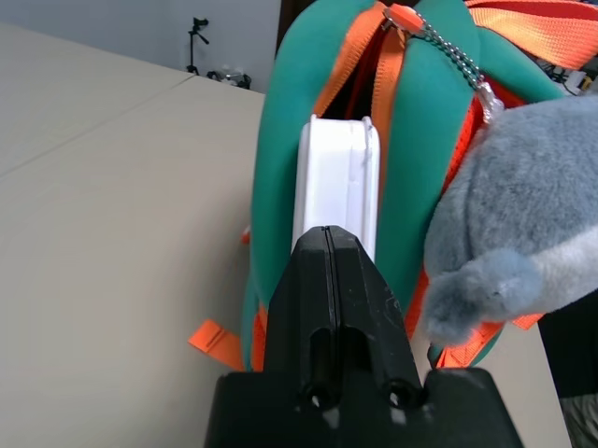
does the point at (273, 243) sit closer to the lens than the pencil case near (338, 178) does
no
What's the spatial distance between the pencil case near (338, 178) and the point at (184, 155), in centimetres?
Best guess: 41.9 cm.
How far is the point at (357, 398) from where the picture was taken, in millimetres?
That's 61 mm.
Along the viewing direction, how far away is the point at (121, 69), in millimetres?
It's 710 mm away.
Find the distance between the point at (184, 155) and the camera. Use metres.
Looks like 0.501 m.
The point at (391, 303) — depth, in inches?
3.3 in or so.
